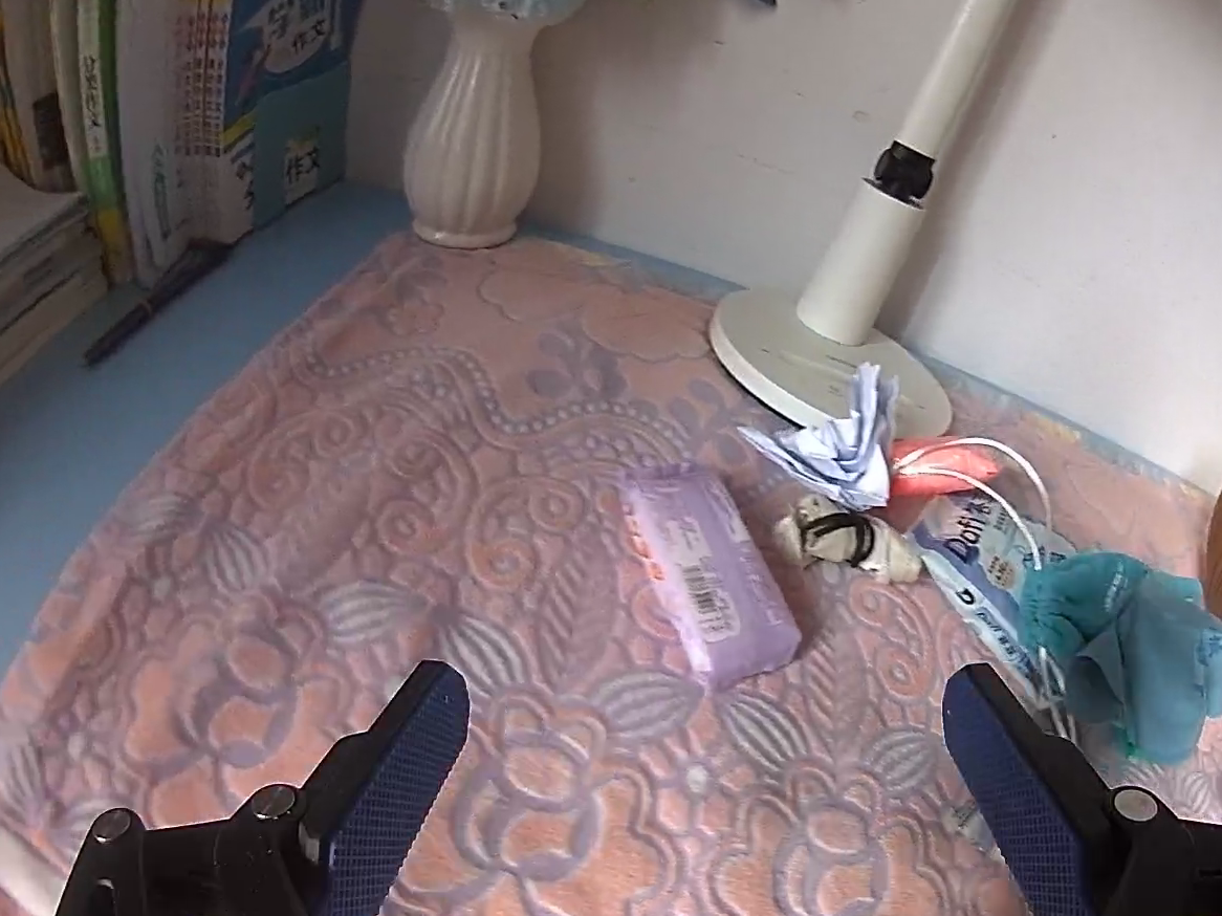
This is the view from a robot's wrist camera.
(1) Which side of the photo, bottom or top, should a crop start from so that the packet near (712, 588) disappears before the vase?
Solution: bottom
(2) If an outpainting tool extended the scene outward past the vase, away from the packet near (712, 588), which border would grow, right or left?
Solution: left
(3) Does the packet near (712, 588) miss out on being the more distant of it and the vase from the lens?
Solution: yes
(4) If a vertical line swept across the image from right to left, which would it hit last: the vase or the packet near (712, 588)?
Solution: the vase
